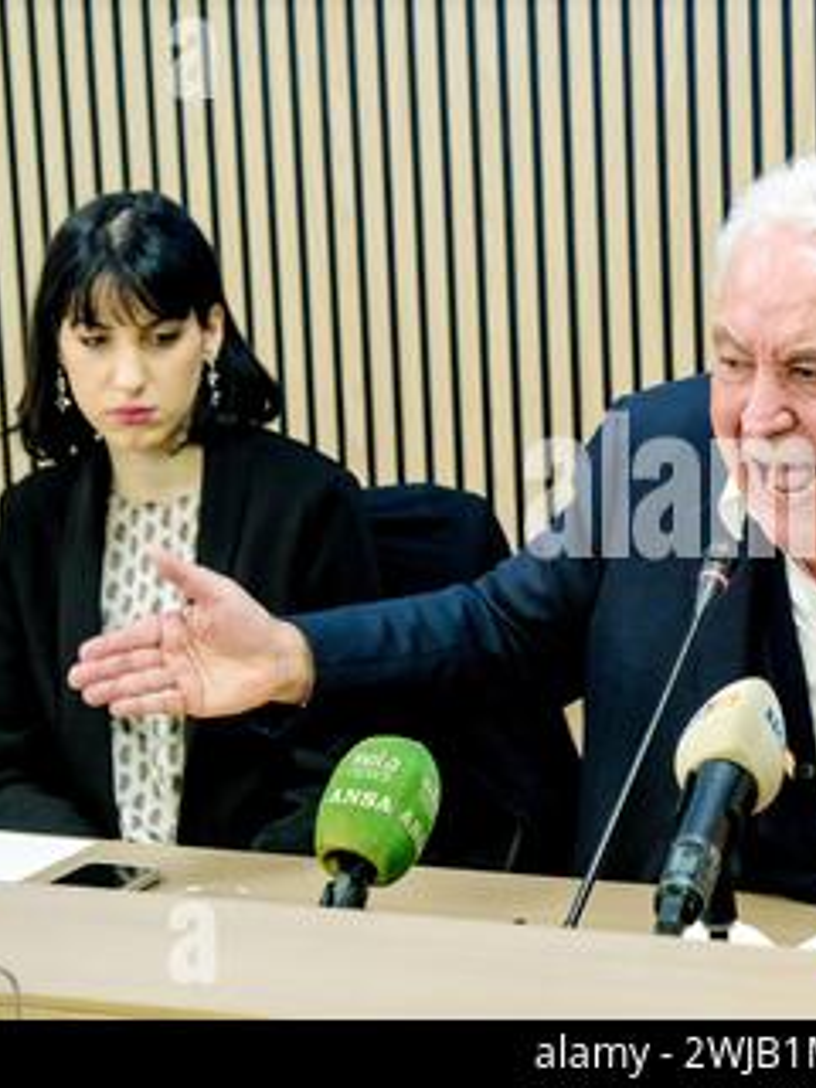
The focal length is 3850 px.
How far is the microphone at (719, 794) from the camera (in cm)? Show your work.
Opposite edges: (745, 677), (708, 938)
Actual size across the view: about 15.7 cm
Size in the image = sqrt((745 - 708)^2 + (938 - 677)^2) = 264 px
Depth = focal length * actual size / size in the image = 3850 * 15.7 / 264 = 229.0 cm
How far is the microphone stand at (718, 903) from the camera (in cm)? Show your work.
Opposite edges: (732, 873), (710, 938)
Actual size across the view: about 4.3 cm
Size in the image = sqrt((732 - 710)^2 + (938 - 873)^2) = 69 px
Depth = focal length * actual size / size in the image = 3850 * 4.3 / 69 = 239.9 cm
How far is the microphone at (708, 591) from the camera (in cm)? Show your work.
Opposite edges: (723, 557), (564, 925)
Actual size across the view: about 26.3 cm
Size in the image = sqrt((723 - 564)^2 + (925 - 557)^2) = 401 px
Depth = focal length * actual size / size in the image = 3850 * 26.3 / 401 = 252.5 cm
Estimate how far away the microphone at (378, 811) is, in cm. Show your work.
Opposite edges: (364, 738), (364, 908)
Actual size across the view: about 10.7 cm
Size in the image = 908 - 738 = 170 px
Depth = focal length * actual size / size in the image = 3850 * 10.7 / 170 = 242.3 cm
